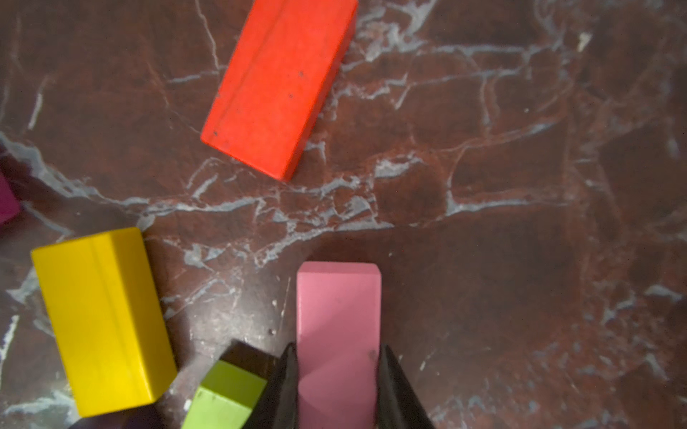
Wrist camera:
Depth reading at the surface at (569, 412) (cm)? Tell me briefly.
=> Around 10.2 cm.
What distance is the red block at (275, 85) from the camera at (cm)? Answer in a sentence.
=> The camera is 7.8 cm from the red block at (275, 85).
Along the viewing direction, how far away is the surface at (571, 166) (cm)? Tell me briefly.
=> 9.4 cm or so.
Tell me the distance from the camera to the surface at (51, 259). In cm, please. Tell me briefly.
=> Approximately 8.4 cm.
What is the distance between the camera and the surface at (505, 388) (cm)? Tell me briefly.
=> Around 10.1 cm.
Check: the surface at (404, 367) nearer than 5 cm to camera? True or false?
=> false
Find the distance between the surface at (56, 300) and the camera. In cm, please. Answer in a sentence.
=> The camera is 8.5 cm from the surface at (56, 300).
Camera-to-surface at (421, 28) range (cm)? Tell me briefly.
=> Maybe 9.1 cm.
